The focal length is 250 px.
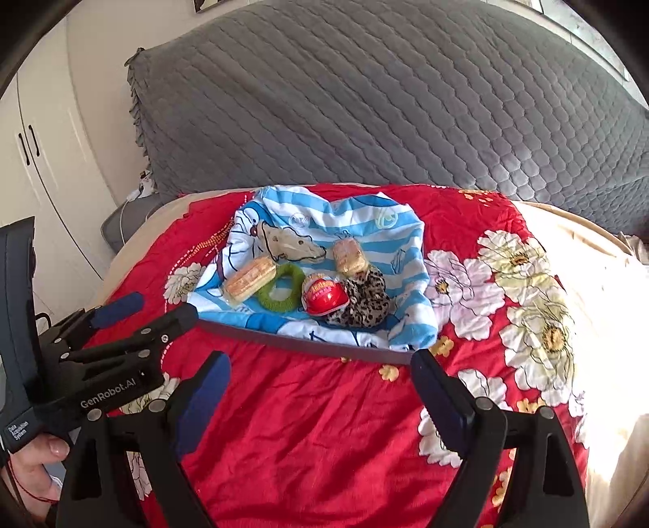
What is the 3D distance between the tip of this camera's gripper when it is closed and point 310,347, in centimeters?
15.2

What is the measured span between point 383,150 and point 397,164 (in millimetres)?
50

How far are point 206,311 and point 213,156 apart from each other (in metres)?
0.55

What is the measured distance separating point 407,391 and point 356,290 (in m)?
0.14

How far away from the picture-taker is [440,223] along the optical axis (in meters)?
0.40

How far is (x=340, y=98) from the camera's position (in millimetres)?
468

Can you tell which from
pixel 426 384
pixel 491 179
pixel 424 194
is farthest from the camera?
pixel 491 179

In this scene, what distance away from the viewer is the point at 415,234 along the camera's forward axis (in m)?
0.34

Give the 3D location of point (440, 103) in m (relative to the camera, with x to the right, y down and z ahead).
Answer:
(0.276, -0.420, 0.419)

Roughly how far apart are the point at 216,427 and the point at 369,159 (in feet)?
2.03

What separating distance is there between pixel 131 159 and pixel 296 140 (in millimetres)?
1089

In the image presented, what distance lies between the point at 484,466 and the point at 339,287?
26.8cm

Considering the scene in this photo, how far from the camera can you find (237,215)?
0.41 metres

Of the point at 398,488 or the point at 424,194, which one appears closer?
the point at 398,488

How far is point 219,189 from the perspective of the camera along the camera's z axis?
683 mm

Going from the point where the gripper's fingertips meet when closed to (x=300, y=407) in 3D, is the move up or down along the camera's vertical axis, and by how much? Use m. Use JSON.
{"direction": "down", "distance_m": 0.098}

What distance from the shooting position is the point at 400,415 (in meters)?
0.22

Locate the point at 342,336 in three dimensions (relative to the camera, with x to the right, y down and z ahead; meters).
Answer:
(0.021, 0.055, 0.261)

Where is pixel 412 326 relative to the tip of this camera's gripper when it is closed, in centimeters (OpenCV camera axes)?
(8.6, 0.5, 9.8)

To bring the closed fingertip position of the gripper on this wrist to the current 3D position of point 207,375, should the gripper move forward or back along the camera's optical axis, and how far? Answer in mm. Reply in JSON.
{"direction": "back", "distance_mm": 40}

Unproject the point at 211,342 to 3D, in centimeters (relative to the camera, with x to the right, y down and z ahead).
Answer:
(-15.9, 8.5, 32.6)

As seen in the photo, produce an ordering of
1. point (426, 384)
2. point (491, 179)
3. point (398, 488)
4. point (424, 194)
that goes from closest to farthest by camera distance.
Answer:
point (426, 384) → point (398, 488) → point (424, 194) → point (491, 179)

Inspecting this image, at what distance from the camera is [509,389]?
0.20 meters

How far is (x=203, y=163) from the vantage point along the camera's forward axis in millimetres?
633

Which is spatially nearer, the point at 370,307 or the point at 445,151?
the point at 370,307

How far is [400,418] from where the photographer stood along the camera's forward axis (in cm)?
21.7

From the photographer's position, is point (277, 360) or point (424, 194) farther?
point (424, 194)
